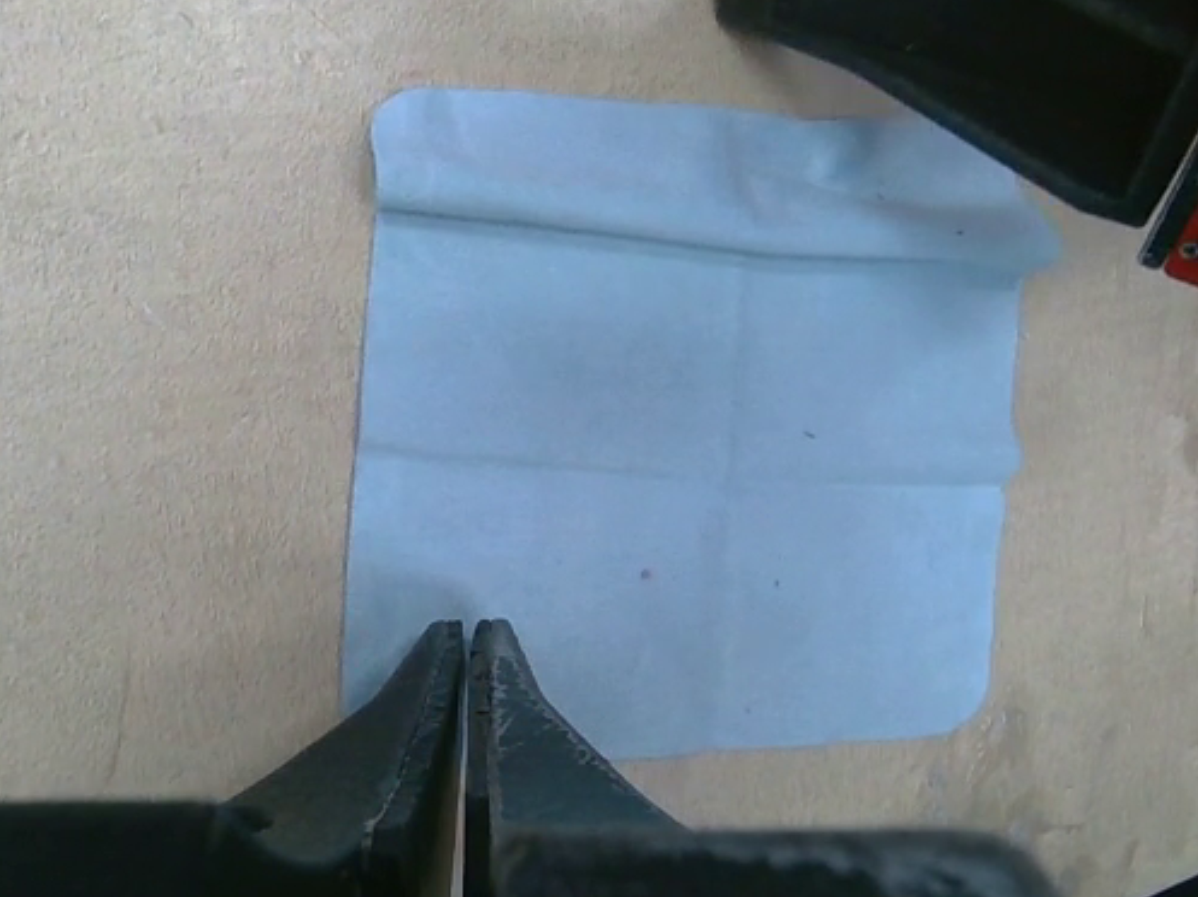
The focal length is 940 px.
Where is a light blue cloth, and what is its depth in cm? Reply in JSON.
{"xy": [688, 396], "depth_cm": 16.8}
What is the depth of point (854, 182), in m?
0.179
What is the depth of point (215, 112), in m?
0.137
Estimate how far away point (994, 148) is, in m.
0.135
